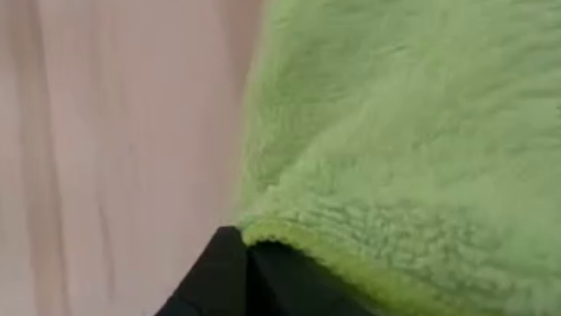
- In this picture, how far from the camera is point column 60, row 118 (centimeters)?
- 20.4 centimeters
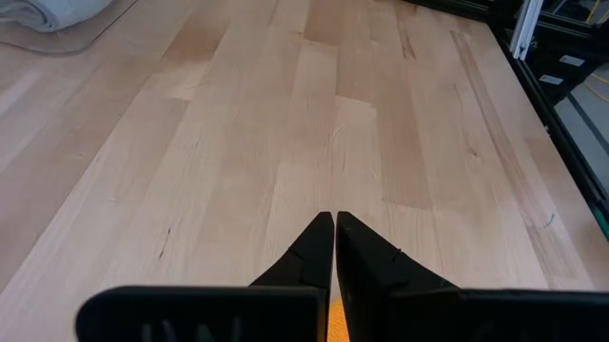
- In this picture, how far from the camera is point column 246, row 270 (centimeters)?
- 21.1 centimeters
